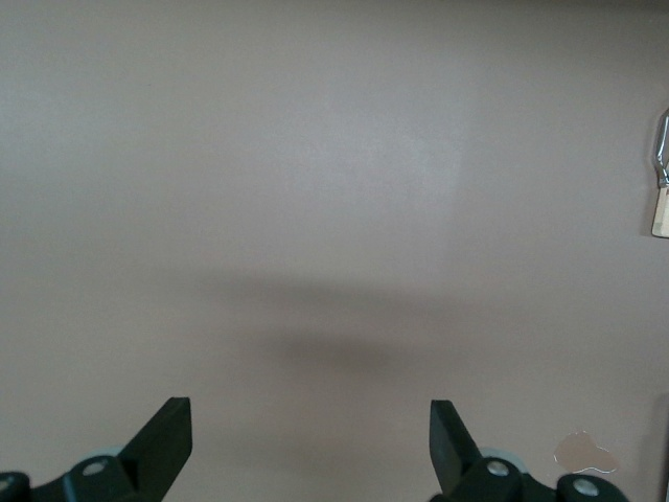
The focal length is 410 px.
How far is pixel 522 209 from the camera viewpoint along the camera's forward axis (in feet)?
1.67

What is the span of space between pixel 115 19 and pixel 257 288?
1.245 feet

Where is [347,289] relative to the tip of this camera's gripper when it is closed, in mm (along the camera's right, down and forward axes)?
(23, -19, 362)

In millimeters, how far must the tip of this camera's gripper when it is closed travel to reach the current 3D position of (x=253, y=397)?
417

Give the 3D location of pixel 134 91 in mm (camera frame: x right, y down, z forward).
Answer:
(-258, -208, 509)

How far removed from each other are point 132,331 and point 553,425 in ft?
1.90

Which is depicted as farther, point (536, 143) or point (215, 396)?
point (215, 396)

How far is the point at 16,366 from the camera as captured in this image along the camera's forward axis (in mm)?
555

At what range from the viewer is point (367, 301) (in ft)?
1.73

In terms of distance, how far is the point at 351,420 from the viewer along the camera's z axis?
54.5 cm

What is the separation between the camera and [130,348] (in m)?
0.55

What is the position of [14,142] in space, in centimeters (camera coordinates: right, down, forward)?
(-42.0, -14.6, 52.1)

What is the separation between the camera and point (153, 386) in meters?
0.55

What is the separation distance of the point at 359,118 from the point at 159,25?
27.4 centimetres

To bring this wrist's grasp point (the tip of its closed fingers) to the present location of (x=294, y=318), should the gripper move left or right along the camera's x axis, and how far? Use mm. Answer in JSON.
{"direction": "left", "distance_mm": 47}

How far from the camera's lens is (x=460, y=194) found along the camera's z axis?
50.8 centimetres

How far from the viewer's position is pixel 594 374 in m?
0.53

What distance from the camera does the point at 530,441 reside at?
0.54 metres

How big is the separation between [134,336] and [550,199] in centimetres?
57.2

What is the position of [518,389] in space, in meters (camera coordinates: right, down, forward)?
(0.240, 0.178, 0.533)

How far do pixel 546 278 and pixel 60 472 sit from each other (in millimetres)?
717

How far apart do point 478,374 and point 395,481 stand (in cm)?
18.7

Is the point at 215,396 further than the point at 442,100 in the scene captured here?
Yes

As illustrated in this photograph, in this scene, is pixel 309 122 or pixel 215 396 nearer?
pixel 309 122

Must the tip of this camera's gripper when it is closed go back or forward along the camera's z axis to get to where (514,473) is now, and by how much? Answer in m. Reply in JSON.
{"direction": "back", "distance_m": 0.061}
